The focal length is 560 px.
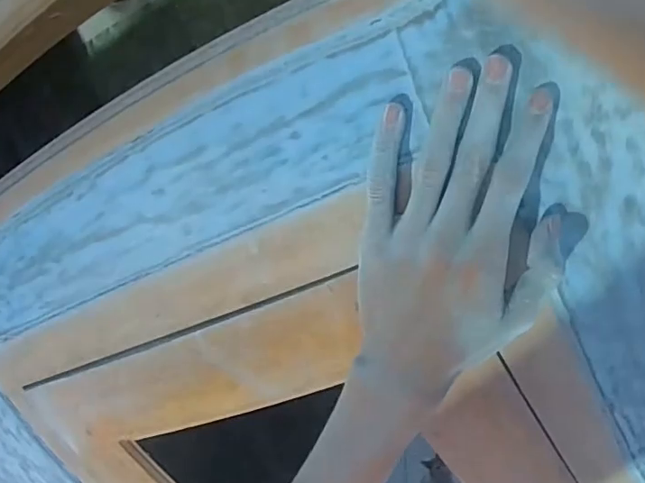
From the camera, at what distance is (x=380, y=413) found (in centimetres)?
29.9

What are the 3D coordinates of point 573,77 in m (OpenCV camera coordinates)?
(0.120, -0.080, 0.241)

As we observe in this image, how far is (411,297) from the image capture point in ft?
0.903

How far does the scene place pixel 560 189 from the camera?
0.876 feet

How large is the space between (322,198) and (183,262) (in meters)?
0.102

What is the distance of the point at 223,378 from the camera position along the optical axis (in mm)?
369

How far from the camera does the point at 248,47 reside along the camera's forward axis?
27.2 centimetres

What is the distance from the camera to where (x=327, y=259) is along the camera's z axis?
31.4 cm

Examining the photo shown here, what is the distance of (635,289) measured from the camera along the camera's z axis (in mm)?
288

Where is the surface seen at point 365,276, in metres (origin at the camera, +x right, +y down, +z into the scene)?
(0.023, 0.018, 0.294)

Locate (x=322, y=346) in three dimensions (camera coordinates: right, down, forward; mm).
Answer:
(-3, 64, 342)

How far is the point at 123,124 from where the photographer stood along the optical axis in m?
0.305

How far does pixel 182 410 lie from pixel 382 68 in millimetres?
288

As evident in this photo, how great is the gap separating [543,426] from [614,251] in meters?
0.144

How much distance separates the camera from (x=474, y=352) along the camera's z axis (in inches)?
11.13
